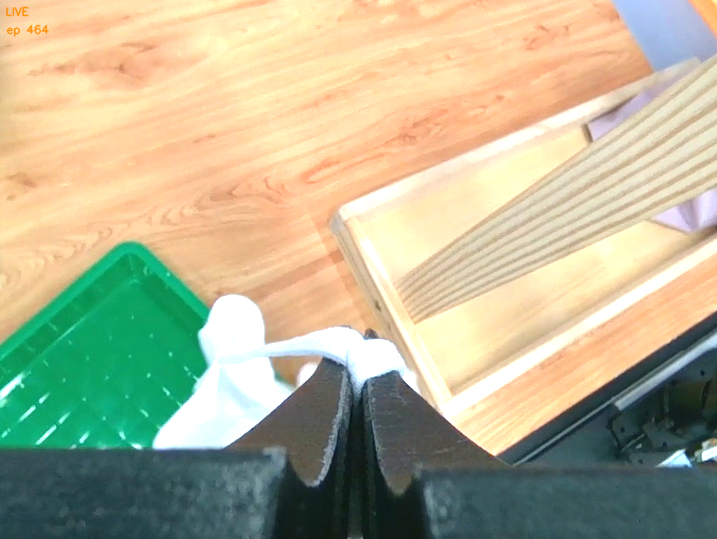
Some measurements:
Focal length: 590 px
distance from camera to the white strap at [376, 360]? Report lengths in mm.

116 mm

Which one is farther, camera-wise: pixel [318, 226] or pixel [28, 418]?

pixel [318, 226]

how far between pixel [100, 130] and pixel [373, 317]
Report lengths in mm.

345 mm

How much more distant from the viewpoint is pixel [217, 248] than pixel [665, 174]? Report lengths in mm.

325 mm

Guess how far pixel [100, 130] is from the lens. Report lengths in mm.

613 mm

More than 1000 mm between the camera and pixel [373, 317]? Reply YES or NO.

NO

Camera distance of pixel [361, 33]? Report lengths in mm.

727 mm

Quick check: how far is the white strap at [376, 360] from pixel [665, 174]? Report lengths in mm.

236 mm

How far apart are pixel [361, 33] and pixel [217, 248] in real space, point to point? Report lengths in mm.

329 mm

